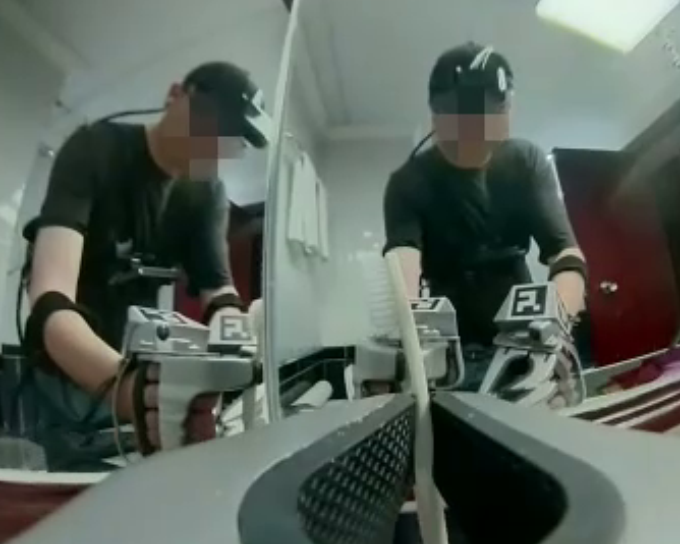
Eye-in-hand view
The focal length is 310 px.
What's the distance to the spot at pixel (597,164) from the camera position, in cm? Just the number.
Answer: 137
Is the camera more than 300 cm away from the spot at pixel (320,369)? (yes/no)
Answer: no
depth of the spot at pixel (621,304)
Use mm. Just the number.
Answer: 1233
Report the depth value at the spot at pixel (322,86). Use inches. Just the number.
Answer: 57
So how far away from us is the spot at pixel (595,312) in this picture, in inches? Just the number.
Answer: 50
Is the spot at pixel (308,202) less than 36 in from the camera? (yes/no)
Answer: no
